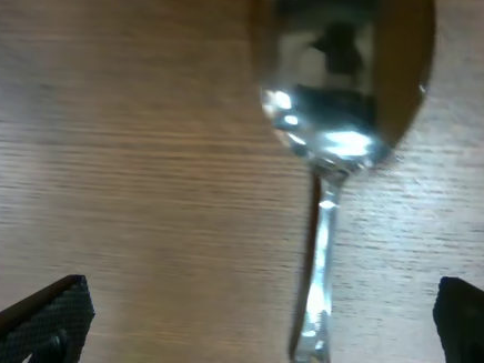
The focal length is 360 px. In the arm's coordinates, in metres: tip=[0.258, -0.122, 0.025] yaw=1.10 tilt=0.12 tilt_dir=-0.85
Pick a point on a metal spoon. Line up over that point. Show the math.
Metal spoon: at (349, 40)
Going straight down, the gripper lands at: (263, 210)
Gap right in the picture ≈ 0.020 m
Gap up in the picture ≈ 0.060 m
Picture right, in the arm's axes = (cos(yaw), sin(yaw)) = (cos(1.10), sin(1.10)) = (0.454, 0.891)
Picture up, in the arm's axes = (-sin(yaw), cos(yaw)) = (-0.891, 0.454)
Move = gap right · picture right + gap up · picture up = 0.020 · (0.454, 0.891) + 0.060 · (-0.891, 0.454) = (-0.044, 0.045) m
Target = tip + move = (0.258, -0.122) + (-0.044, 0.045) = (0.214, -0.077) m
Length of the move = √((-0.044)² + 0.045²) = 0.063 m
Lined up to begin with (within 0.02 m)? 0.063 ≥ 0.02, so no
